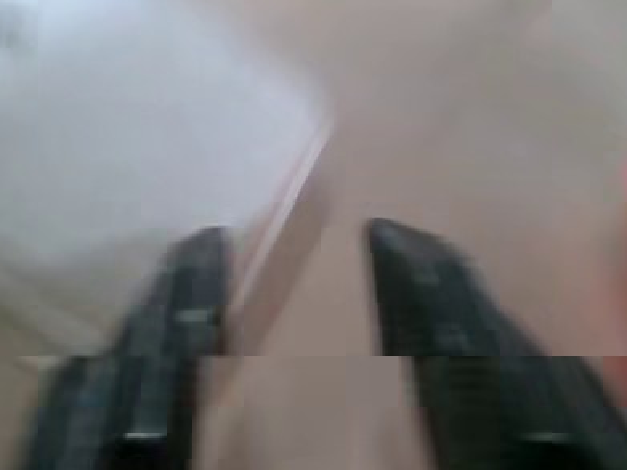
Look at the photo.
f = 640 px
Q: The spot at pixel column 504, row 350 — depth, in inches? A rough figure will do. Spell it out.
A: three inches
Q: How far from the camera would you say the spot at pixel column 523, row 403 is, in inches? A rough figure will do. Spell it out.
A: three inches
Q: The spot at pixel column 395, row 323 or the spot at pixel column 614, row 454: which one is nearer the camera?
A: the spot at pixel column 614, row 454
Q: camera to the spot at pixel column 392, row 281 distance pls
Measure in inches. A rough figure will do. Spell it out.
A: four inches
